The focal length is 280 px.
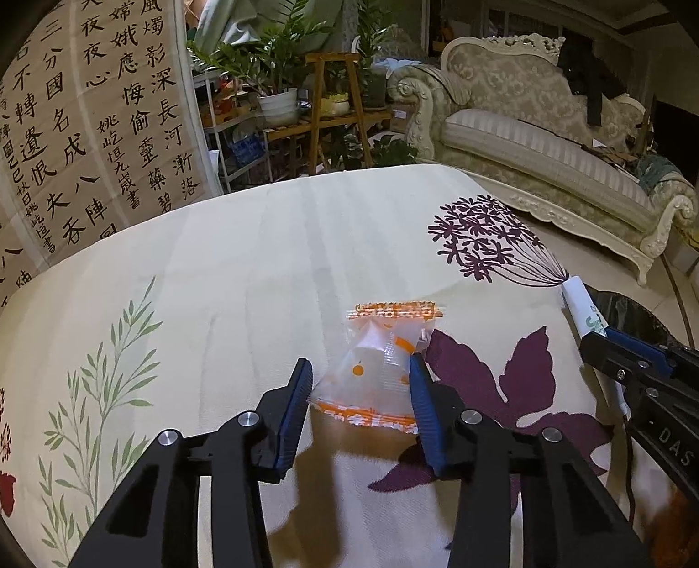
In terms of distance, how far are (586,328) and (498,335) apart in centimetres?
5.9

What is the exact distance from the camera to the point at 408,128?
1.346 metres

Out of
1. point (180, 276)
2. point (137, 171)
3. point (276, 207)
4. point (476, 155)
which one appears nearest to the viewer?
point (180, 276)

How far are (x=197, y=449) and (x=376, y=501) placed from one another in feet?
0.246

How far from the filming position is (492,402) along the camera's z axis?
0.118 m

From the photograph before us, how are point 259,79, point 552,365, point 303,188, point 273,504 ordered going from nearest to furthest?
1. point 273,504
2. point 552,365
3. point 303,188
4. point 259,79

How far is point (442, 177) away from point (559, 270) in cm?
16.0

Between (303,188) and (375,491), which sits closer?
(375,491)

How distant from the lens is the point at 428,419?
0.080 metres

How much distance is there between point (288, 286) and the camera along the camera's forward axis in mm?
177

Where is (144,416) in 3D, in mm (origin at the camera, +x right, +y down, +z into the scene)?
(-118, 73, 114)

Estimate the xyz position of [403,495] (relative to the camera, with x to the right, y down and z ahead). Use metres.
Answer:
(0.022, 0.088, 0.091)

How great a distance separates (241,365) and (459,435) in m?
0.115

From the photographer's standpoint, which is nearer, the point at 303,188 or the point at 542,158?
the point at 303,188

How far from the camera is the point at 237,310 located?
165mm

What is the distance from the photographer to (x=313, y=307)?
0.164m

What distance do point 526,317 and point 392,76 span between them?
154.1 cm

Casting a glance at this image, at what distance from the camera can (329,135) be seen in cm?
106.4

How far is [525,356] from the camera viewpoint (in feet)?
0.432

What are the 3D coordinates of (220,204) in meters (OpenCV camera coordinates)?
(-0.134, -0.083, 0.260)

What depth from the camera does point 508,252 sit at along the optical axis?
7.48 inches

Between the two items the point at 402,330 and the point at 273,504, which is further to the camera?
the point at 402,330

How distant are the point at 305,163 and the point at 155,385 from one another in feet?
3.999
